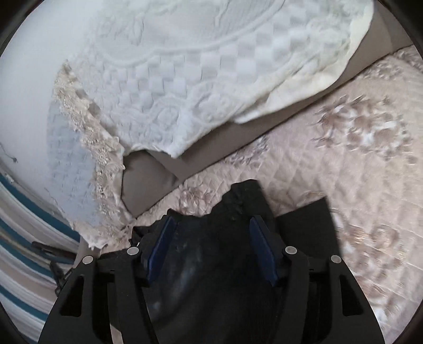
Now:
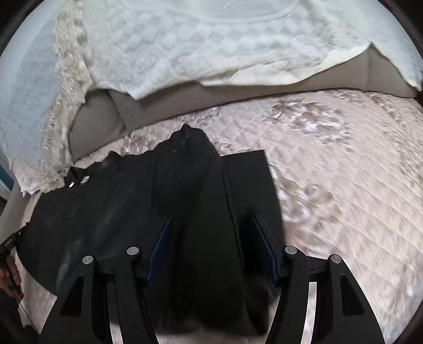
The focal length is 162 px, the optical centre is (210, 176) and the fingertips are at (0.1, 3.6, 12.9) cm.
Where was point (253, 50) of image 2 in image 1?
[275, 61]
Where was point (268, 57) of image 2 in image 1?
[295, 64]
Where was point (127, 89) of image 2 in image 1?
[162, 147]
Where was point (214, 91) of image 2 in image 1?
[253, 124]
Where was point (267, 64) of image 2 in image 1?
[297, 72]
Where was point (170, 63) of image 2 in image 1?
[193, 112]
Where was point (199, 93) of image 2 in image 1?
[239, 131]
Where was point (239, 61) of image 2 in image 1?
[266, 82]
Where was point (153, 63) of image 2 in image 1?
[176, 115]
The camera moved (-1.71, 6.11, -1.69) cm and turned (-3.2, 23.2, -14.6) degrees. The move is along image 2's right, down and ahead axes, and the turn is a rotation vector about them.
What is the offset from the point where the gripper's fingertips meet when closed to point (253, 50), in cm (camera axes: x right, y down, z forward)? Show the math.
Same point in image 1: (275, 61)
Lens distortion: too large to triangulate
Estimated depth: about 18.9 cm
Right of the camera: about 6.7 cm
Down from the camera: about -19.6 cm
Offset = (right, down, depth) - fingertips = (6.7, -19.6, 18.9) - (0.1, 3.6, 12.9) = (6.6, -23.2, 6.0) cm
Would the fingertips close on that exact spot? no
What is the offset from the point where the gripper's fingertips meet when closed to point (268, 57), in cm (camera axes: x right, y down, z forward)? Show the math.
Same point in image 1: (295, 64)
Lens distortion: too large to triangulate
Estimated depth: about 19.4 cm
Right of the camera: about 9.2 cm
Down from the camera: about -18.8 cm
Offset = (right, down, depth) - fingertips = (9.2, -18.8, 19.4) - (0.1, 3.6, 12.9) = (9.1, -22.4, 6.5) cm
Would the fingertips close on that exact spot? no
